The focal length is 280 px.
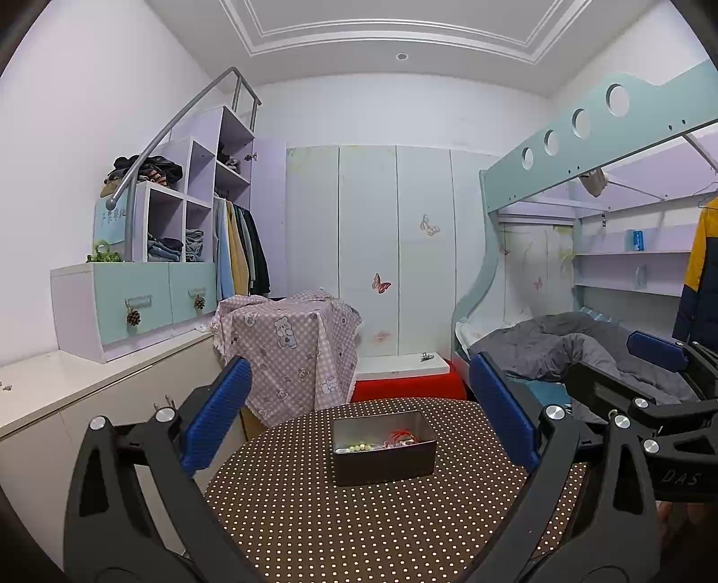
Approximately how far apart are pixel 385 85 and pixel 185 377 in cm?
222.3

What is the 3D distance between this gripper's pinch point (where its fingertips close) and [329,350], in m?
0.97

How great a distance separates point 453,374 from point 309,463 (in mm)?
1316

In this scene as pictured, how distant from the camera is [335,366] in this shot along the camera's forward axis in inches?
42.76

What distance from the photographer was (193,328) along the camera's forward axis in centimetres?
101.1

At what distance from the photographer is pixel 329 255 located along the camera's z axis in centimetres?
179.8

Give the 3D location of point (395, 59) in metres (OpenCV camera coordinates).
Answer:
(0.262, -1.623, 1.592)

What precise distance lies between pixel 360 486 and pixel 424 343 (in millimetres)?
1578

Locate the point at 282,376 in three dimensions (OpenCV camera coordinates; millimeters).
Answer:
(-325, 413, 1076)

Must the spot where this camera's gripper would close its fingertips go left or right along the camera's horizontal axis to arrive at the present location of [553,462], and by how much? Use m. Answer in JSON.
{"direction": "right", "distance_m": 0.050}

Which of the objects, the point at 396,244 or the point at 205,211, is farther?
the point at 396,244

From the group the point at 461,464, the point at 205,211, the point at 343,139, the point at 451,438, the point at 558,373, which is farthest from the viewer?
the point at 343,139

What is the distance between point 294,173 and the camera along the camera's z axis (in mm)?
1777

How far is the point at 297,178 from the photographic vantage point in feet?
5.83

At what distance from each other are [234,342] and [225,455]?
529 mm

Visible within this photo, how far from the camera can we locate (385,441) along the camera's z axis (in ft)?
1.31

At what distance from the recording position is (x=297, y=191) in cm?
178.0

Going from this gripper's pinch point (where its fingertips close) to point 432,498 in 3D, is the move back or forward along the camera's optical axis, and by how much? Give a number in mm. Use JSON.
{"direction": "forward", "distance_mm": 137}

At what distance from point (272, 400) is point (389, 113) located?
6.422 ft

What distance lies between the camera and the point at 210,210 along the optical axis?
121.1 centimetres

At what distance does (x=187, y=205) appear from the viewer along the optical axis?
1.05m

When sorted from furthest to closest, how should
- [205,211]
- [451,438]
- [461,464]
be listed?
[205,211]
[451,438]
[461,464]

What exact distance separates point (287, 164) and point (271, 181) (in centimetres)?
19.2

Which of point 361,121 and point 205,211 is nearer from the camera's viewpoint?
point 205,211

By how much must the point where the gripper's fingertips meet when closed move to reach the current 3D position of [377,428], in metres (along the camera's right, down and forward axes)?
(0.028, 0.206, 0.267)

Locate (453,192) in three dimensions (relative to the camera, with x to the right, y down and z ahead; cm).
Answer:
(63.7, -58.2, 177.5)
